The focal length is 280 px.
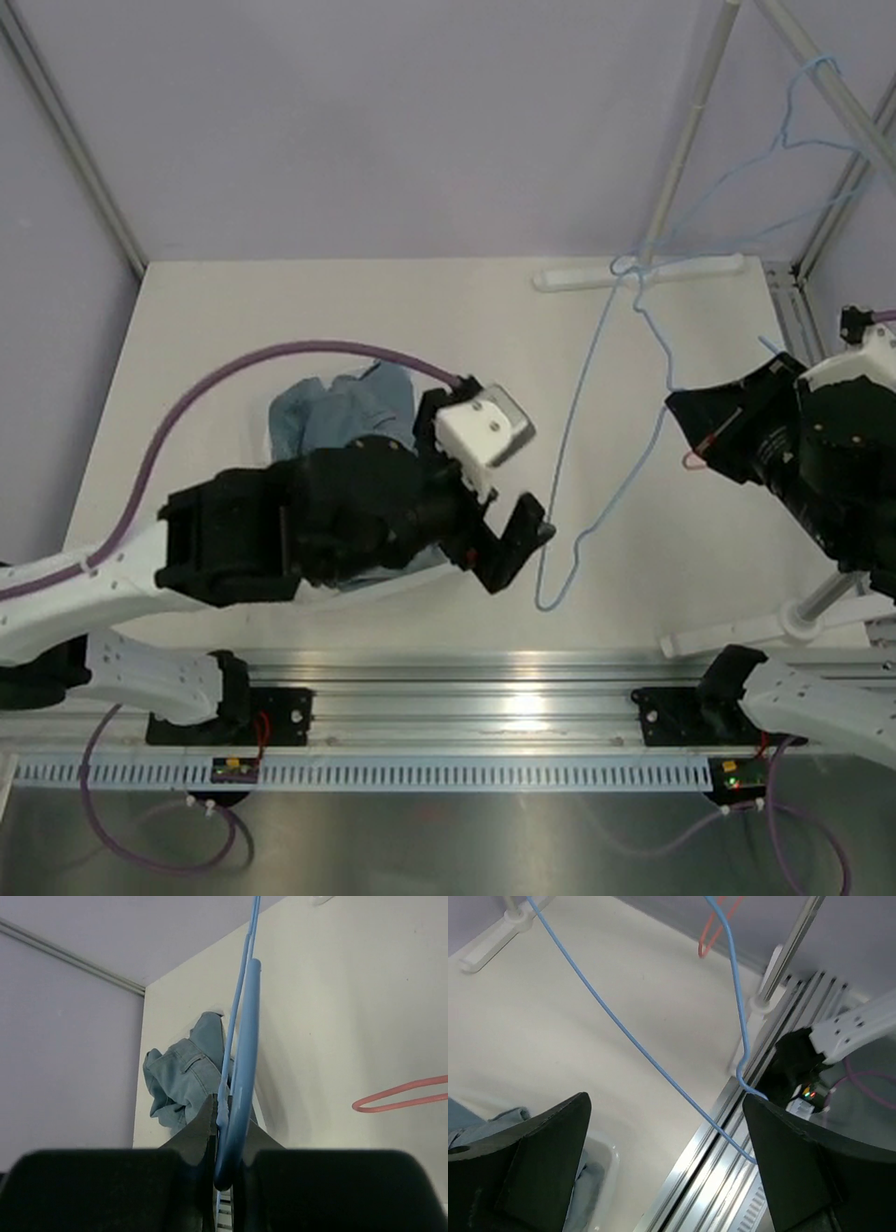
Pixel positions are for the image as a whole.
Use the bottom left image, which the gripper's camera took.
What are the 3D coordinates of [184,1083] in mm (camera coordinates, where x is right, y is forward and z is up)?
(-81, 522, -32)

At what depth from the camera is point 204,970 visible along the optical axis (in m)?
0.860

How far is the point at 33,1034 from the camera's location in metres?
0.772

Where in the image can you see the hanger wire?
(242, 1071)

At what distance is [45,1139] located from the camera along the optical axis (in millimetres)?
746

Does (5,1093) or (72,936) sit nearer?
(5,1093)

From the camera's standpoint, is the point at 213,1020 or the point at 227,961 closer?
the point at 213,1020

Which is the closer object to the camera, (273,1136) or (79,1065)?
(273,1136)

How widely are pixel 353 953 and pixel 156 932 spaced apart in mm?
556

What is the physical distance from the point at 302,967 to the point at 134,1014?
687 millimetres

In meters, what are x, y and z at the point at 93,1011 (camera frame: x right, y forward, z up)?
(-0.456, 0.931, 0.191)

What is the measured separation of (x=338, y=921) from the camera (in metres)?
0.591

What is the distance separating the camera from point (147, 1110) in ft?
2.953

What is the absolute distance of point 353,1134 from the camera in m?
0.483

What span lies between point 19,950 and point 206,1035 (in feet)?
2.156

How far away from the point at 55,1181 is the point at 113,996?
1.087 m

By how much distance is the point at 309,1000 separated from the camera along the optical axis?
23.48 inches

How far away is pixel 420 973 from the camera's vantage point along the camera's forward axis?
46.7 cm
